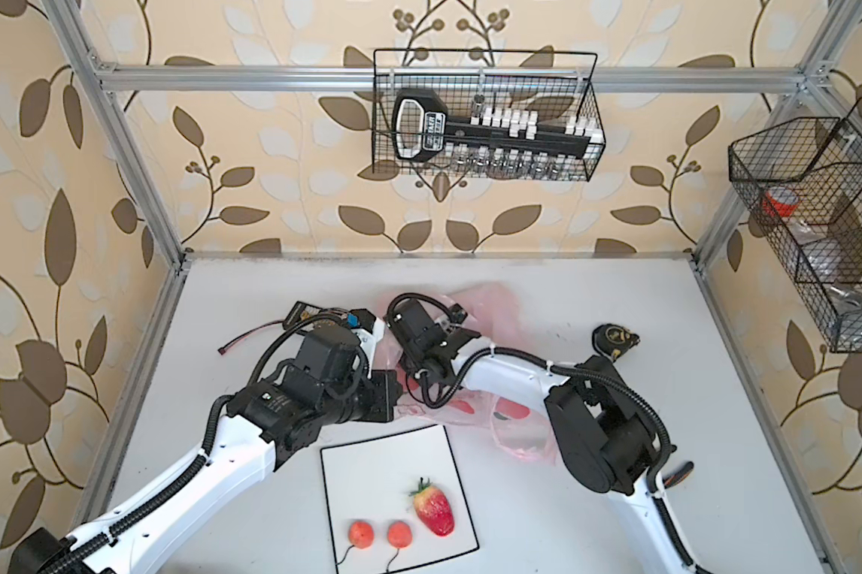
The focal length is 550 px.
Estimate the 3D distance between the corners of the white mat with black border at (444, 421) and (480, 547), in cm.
20.4
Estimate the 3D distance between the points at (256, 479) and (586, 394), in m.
0.374
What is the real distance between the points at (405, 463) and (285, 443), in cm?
65.5
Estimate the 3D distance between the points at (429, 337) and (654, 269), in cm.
65.0
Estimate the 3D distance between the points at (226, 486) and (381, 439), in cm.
45.8
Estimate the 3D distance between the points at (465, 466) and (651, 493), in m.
0.358
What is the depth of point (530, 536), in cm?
84.3
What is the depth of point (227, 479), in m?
0.498
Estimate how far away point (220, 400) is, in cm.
56.4
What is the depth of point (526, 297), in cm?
119.0
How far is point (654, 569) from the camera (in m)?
0.643
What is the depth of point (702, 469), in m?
0.897
